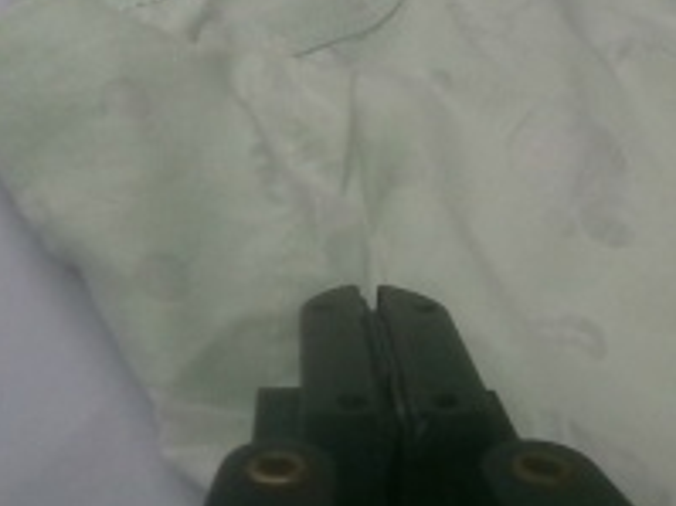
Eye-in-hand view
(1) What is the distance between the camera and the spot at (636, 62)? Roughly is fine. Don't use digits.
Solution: seventeen centimetres
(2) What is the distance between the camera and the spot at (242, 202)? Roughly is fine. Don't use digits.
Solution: ten centimetres
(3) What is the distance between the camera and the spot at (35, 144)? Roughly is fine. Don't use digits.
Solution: ten centimetres
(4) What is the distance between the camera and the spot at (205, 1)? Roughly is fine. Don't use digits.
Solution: sixteen centimetres
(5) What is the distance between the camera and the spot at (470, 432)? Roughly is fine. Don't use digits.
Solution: seven centimetres
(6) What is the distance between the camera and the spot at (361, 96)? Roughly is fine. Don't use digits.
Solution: fifteen centimetres
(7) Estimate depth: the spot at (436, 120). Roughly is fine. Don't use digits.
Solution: fifteen centimetres
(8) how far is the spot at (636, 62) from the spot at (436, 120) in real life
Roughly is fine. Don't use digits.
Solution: five centimetres
